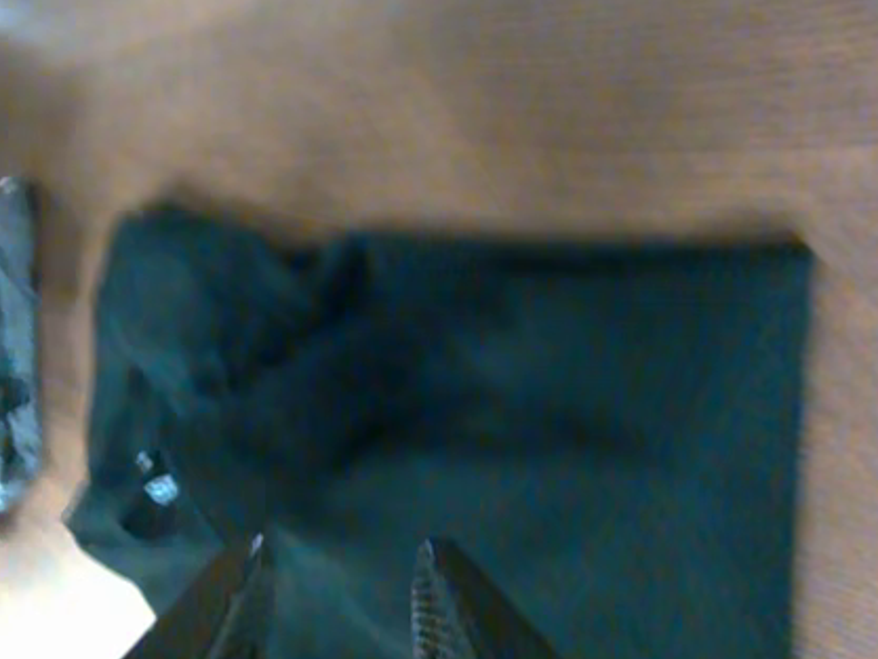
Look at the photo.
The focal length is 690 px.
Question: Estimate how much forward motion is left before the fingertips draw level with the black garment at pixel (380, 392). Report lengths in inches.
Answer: 6.7 in

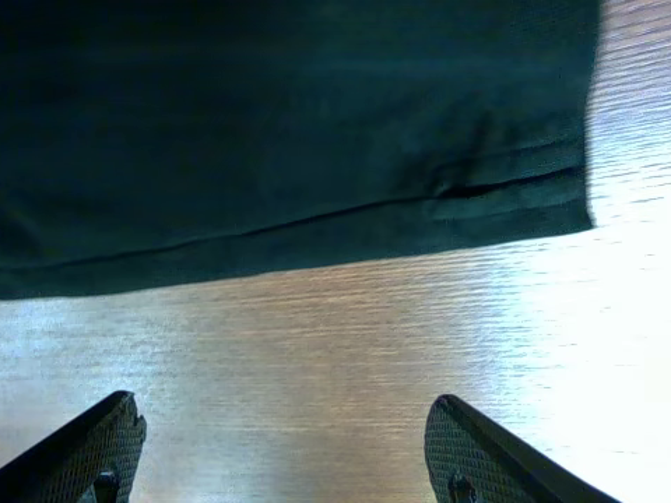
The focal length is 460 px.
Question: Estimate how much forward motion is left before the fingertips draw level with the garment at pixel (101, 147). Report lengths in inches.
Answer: 4.1 in

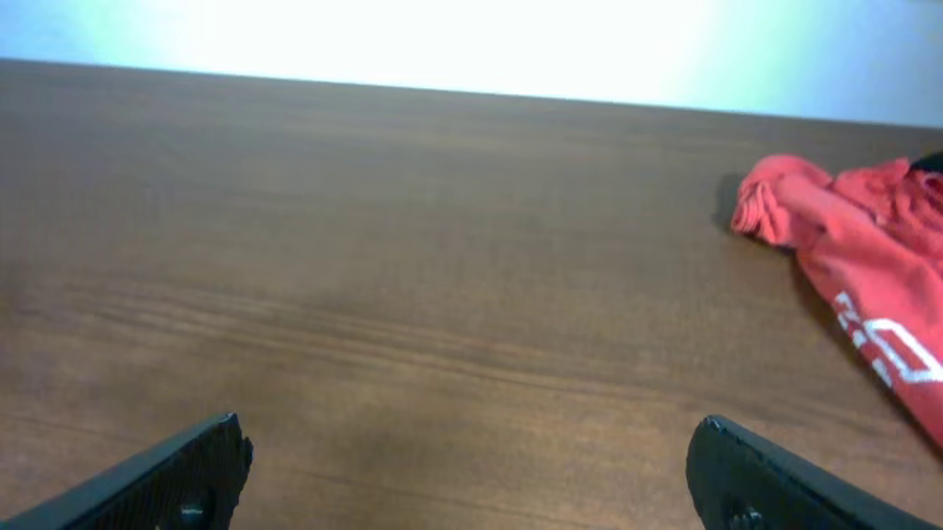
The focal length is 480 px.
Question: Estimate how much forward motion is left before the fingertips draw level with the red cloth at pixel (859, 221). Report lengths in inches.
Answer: 9.4 in

